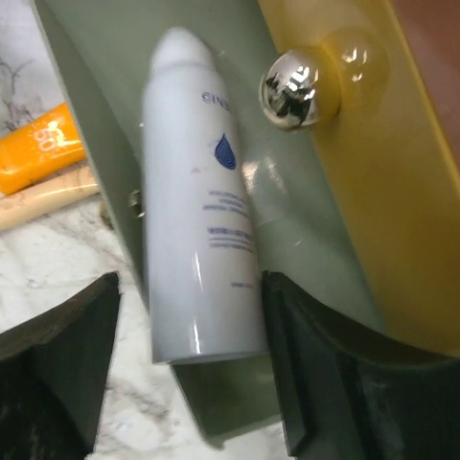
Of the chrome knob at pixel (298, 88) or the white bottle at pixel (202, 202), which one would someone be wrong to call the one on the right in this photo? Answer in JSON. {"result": "the white bottle"}
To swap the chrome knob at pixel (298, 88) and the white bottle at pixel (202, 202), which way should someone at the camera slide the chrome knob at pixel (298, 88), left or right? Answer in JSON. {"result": "left"}
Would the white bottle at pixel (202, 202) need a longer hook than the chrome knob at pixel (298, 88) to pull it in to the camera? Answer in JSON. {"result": "yes"}
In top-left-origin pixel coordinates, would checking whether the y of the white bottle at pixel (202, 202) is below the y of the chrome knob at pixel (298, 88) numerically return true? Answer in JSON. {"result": "no"}
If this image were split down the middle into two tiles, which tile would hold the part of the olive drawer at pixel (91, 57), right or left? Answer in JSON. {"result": "left"}
